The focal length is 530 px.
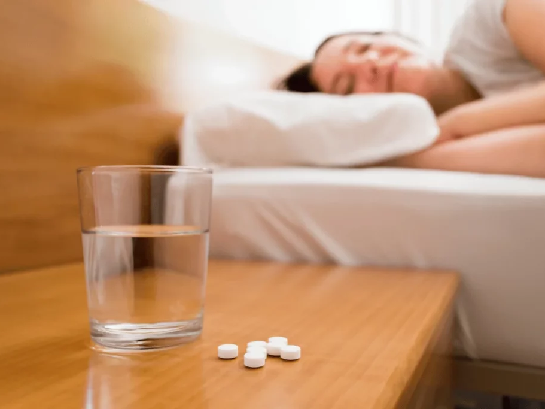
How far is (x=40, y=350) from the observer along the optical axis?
0.37 meters

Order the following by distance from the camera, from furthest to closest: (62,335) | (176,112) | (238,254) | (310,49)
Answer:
(310,49) → (176,112) → (238,254) → (62,335)

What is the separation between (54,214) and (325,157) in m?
0.45

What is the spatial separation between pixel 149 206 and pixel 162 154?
0.69 meters

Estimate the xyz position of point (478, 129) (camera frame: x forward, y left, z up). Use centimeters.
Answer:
(95, -37, 14)

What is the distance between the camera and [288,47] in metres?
1.85

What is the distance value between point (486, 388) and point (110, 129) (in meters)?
0.70

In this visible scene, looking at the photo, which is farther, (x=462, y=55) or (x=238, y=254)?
(x=462, y=55)

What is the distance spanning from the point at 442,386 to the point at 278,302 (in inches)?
7.9

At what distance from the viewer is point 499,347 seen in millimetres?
673

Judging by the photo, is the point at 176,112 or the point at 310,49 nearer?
the point at 176,112

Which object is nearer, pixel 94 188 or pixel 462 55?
pixel 94 188

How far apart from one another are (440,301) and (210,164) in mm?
586

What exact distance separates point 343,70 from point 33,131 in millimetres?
781

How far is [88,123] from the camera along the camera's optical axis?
0.85 meters

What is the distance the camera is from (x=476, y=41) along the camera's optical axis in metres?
1.19

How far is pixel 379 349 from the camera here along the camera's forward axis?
0.37 meters

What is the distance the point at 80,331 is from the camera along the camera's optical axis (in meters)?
0.42

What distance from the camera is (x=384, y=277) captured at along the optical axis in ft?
2.17

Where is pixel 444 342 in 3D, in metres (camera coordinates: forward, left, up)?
(0.55, -0.18, -0.14)

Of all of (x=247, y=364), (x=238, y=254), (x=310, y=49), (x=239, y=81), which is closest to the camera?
(x=247, y=364)

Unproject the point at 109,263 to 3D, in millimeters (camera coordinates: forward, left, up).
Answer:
(373, 114, -42)

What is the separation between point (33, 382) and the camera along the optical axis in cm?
31
